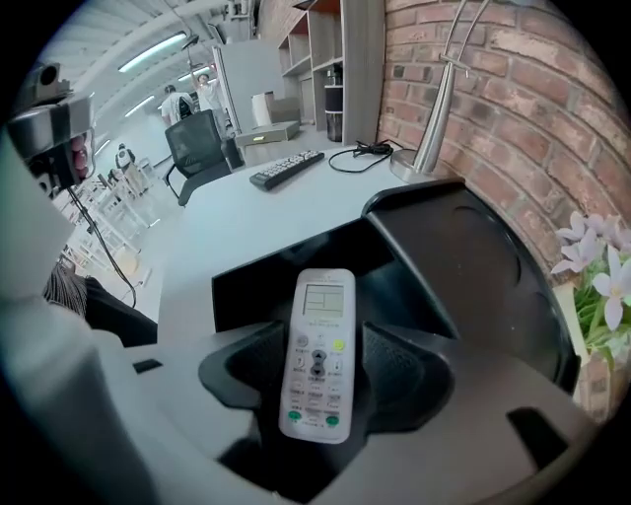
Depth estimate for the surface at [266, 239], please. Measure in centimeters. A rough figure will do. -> 19 centimeters.
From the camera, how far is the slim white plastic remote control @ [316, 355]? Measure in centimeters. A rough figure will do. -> 9 centimeters.
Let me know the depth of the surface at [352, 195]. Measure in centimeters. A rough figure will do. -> 23 centimeters.
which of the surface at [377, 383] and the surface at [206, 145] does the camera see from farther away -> The surface at [206, 145].
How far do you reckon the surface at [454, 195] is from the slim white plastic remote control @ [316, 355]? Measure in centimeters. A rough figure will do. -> 18 centimeters.
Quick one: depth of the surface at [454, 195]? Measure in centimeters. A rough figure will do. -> 11 centimeters.
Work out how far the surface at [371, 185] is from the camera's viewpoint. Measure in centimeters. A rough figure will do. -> 25 centimeters.
